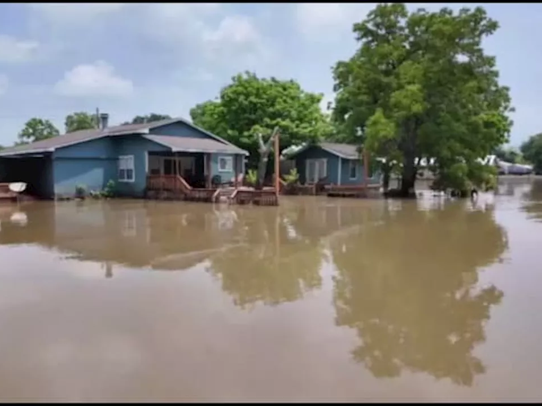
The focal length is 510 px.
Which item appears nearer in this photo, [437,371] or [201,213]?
[437,371]

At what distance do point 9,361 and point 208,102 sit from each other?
3281 cm

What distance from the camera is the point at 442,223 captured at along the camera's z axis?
46.6 feet

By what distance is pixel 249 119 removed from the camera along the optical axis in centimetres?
3106

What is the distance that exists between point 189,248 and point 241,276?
2.52 metres

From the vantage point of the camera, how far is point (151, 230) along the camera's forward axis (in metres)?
11.9

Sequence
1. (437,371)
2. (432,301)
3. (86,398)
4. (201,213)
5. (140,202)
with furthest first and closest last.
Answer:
(140,202), (201,213), (432,301), (437,371), (86,398)

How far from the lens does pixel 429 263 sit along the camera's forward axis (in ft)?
27.6

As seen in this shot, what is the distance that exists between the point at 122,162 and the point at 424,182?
26.7 meters

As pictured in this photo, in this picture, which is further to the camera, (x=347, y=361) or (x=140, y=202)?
(x=140, y=202)

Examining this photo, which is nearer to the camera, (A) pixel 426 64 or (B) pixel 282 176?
(A) pixel 426 64

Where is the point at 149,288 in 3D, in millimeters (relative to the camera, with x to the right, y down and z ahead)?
(-1558, 1100, 6494)

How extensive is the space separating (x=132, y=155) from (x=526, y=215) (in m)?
15.8

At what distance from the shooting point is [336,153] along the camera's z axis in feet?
94.9

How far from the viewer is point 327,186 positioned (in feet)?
88.9

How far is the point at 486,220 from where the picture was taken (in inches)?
590

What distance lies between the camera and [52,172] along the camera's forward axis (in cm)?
2140

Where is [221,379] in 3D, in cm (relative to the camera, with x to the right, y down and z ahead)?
(-37, 132, 381)

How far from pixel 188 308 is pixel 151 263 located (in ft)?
8.90

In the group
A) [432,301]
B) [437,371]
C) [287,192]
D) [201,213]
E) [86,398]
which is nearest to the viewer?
[86,398]

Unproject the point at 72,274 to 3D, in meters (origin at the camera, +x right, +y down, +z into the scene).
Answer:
(-2.87, 1.03, 7.23)

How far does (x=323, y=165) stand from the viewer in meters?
30.0

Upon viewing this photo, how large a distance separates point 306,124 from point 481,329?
87.8 ft
